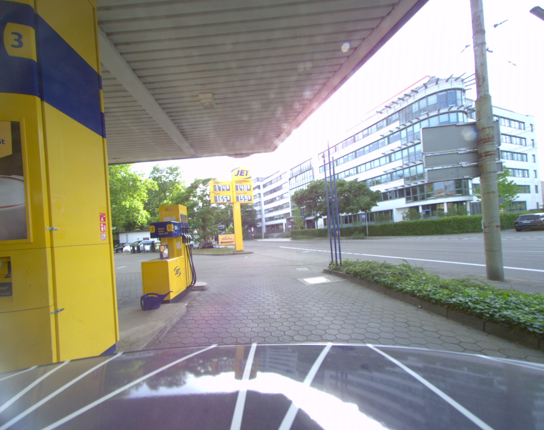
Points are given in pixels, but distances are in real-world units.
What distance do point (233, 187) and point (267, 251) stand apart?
7060 millimetres

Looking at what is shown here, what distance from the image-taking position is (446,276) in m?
7.89

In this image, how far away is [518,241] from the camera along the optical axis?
16387 millimetres

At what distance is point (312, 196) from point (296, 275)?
26.4 metres

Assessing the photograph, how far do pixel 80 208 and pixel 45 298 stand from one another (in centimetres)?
94

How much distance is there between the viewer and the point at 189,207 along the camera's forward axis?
78.6ft

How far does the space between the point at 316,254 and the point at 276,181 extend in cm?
5948

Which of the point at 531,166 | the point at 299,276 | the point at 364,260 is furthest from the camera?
the point at 531,166

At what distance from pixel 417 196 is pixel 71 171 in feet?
157

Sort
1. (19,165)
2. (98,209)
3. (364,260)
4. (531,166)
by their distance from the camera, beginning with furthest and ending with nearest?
(531,166) → (364,260) → (98,209) → (19,165)

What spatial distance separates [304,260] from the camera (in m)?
13.8

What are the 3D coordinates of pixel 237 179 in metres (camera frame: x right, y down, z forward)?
(-3.25, -3.28, 20.99)

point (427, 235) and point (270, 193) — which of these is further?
point (270, 193)

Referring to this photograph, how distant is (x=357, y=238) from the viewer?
30.7 m

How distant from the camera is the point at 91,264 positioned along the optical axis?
7.55 ft

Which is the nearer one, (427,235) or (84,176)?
(84,176)

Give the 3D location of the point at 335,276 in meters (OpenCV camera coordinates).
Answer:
(2.13, 2.10, 7.66)

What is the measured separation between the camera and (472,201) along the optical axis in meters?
39.0

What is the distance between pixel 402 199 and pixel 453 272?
3279 cm

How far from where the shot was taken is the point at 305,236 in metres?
40.9

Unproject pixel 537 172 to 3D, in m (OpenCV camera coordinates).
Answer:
(54.08, -8.45, 50.98)

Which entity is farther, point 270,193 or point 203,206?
point 270,193

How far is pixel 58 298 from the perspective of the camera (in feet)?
6.09
